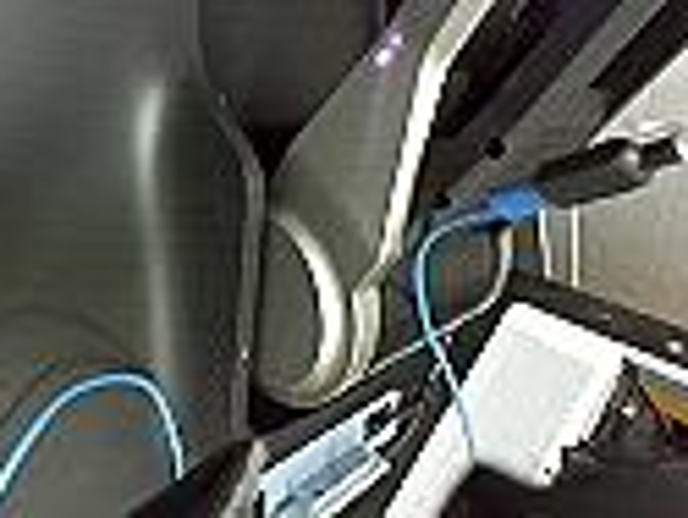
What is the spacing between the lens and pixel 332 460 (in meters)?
0.41

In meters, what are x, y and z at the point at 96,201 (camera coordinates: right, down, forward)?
(-0.115, -0.027, 0.223)

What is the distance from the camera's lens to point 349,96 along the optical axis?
0.736ft

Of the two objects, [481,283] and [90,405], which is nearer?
[90,405]

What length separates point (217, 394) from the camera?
0.901ft

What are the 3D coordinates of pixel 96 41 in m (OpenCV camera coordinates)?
(-0.106, -0.094, 0.208)

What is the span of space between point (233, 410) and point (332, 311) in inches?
3.73

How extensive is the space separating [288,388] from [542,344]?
2.691ft

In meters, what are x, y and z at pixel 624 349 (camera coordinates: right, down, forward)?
(0.504, 0.164, 0.917)

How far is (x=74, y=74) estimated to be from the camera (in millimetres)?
204

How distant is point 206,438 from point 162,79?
20.0 cm

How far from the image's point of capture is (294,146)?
0.24m

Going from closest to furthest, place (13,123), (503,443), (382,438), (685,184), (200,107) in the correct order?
1. (13,123)
2. (200,107)
3. (382,438)
4. (503,443)
5. (685,184)

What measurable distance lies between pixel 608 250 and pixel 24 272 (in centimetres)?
176.8

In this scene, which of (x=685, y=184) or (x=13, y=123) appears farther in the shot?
(x=685, y=184)

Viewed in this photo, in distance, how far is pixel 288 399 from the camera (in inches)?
10.71

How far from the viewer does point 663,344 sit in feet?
2.88

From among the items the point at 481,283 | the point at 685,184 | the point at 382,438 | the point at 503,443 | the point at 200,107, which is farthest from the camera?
the point at 685,184

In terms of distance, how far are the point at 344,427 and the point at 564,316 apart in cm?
70.2

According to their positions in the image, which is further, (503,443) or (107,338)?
(503,443)

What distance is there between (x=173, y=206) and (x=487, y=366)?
0.87 metres

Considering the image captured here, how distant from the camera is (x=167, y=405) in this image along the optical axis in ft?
0.89

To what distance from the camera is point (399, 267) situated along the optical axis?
9.96 inches
